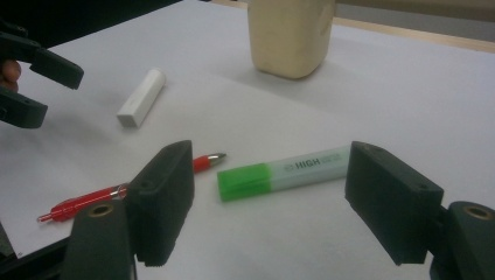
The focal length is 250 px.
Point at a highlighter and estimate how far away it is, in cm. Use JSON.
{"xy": [248, 181], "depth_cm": 19.1}
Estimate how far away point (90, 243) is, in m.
0.053
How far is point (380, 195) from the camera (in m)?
0.080
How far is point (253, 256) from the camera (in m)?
0.165
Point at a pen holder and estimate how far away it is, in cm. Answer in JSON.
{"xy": [290, 22], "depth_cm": 26.5}
